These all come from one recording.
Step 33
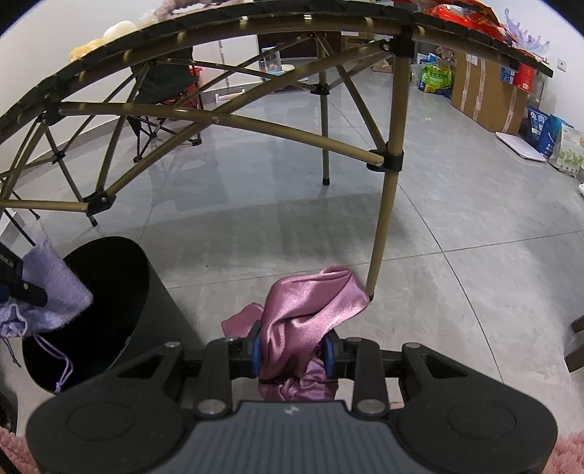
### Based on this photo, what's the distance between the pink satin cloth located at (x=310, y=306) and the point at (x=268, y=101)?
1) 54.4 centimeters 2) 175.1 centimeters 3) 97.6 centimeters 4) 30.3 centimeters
2

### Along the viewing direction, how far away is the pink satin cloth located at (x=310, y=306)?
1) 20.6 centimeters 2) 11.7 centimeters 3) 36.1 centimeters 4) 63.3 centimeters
2

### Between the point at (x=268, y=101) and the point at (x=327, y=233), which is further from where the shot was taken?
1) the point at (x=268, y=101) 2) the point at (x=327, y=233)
1

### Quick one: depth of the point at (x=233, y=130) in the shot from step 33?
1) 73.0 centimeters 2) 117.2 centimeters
2

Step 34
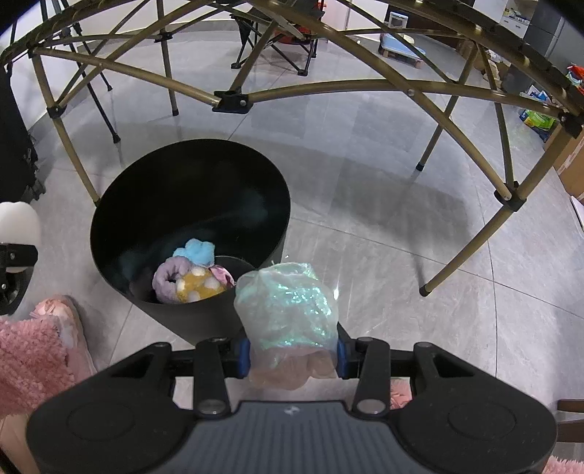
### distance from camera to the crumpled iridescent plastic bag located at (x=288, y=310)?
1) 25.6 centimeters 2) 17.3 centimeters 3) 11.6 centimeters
3

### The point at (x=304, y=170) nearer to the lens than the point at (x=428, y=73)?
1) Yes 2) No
1

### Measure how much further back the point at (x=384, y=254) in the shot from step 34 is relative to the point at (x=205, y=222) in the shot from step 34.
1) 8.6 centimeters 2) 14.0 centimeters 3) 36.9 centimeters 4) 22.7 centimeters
2

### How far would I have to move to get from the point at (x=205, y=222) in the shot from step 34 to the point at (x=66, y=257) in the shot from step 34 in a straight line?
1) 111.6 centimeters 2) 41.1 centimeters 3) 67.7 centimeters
2

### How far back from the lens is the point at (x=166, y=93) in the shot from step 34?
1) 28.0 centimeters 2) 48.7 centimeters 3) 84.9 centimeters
3

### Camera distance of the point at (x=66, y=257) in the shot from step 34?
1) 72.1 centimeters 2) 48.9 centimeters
2

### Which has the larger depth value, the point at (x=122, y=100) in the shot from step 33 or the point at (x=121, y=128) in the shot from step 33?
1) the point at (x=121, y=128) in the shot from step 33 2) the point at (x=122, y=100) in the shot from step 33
2

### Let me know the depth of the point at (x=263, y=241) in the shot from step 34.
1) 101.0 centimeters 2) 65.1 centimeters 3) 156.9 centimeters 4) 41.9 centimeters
4

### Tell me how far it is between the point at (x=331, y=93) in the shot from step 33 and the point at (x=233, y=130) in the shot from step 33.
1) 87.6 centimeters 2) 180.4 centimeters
1

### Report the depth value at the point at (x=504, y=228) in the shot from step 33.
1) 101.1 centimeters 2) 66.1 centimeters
2

